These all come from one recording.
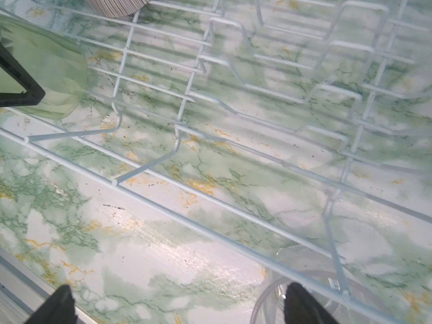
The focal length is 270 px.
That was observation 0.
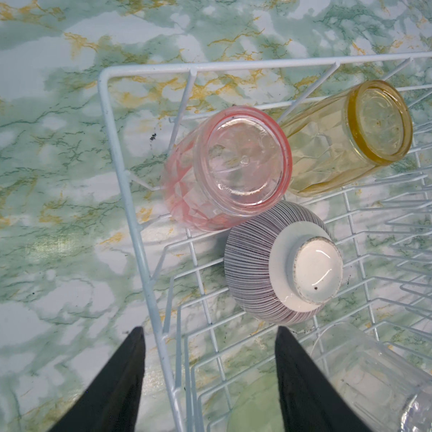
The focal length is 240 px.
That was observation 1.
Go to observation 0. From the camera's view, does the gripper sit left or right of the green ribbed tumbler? right
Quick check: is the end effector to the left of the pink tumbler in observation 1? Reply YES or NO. YES
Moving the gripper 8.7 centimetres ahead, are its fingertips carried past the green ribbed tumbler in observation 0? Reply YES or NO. NO
